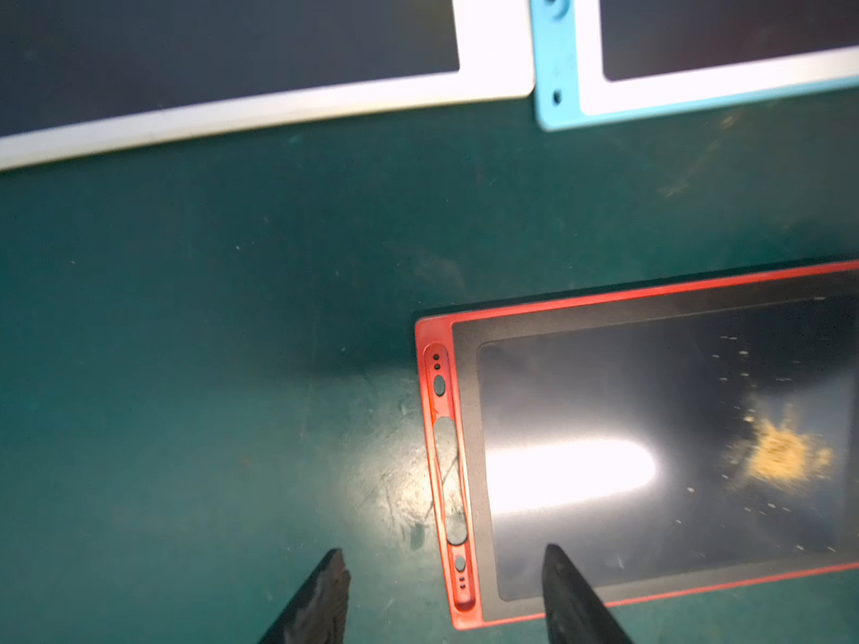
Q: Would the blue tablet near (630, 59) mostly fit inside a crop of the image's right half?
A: Yes.
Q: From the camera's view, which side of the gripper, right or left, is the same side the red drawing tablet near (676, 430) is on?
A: Right.
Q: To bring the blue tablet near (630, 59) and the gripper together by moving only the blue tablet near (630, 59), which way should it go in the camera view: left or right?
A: Left.
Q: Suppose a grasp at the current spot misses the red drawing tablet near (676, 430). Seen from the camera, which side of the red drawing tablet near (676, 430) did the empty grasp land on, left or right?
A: Left.
